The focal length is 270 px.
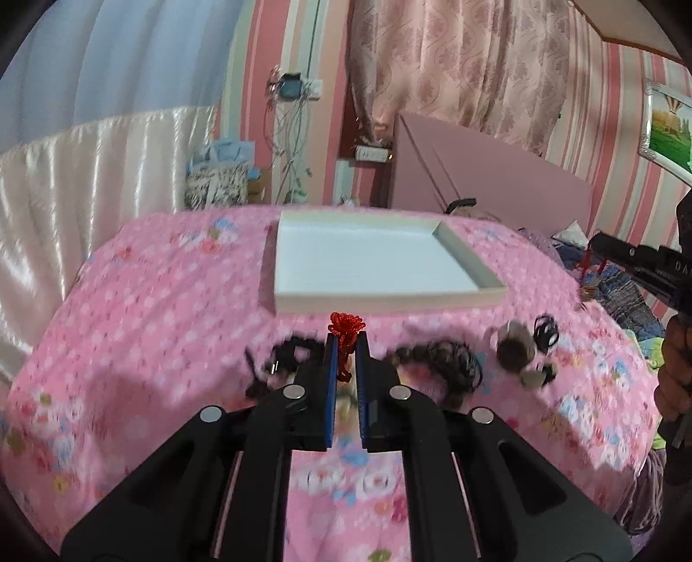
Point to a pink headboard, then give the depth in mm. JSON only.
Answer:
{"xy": [475, 172], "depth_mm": 1186}

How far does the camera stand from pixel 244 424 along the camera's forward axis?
0.223ft

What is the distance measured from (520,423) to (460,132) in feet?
4.269

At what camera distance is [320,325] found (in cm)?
29.1

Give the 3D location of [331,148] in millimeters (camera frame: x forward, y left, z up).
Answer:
(1096, 64, 569)

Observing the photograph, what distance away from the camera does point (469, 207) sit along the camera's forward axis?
121.1cm

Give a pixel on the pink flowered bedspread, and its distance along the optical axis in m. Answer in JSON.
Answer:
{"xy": [164, 294], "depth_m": 0.279}

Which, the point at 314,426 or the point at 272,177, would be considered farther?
the point at 272,177

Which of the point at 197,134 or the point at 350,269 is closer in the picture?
the point at 350,269

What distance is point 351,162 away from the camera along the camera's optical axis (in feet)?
3.787

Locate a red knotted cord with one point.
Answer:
(346, 324)

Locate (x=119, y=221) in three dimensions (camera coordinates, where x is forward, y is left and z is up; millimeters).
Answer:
(411, 489, 117)

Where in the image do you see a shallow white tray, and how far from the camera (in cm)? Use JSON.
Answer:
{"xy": [471, 263], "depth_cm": 43.3}

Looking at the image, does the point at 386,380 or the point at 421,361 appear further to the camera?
the point at 421,361

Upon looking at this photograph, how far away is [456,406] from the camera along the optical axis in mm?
207

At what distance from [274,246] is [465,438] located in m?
0.398

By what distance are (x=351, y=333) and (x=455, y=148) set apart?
130.0 cm

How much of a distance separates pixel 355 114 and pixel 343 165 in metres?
0.246

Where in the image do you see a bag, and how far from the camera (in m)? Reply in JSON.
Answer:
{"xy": [216, 182], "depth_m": 0.677}

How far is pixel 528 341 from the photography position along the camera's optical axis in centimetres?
25.9

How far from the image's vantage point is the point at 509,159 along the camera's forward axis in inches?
47.56

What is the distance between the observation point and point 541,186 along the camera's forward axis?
1324mm
